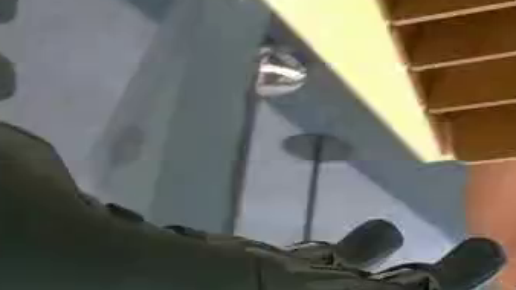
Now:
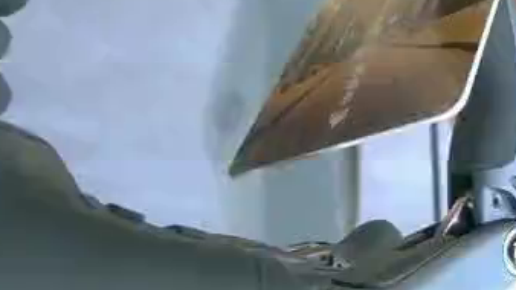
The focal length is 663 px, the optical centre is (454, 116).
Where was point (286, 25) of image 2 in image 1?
[202, 68]
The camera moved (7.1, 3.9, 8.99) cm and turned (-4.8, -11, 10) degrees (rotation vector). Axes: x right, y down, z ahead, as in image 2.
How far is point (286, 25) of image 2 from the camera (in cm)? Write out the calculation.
Match in image 1: (202, 68)
Lens distortion: small
With the camera's turn undone = (202, 68) rotated by (4.8, 11, -10) degrees = (329, 48)
Shift in x = 329 - 286 = 43 px
Pixels from centre = 329 - 454 = -125 px
Depth = (focal length * move right - pixels from centre * move ahead) / shift = (663 * 7.1 - (-125) * 8.99) / 43 = (4707.3 - (-1123.75)) / 43 = 5831.05 / 43 = 135.6 cm
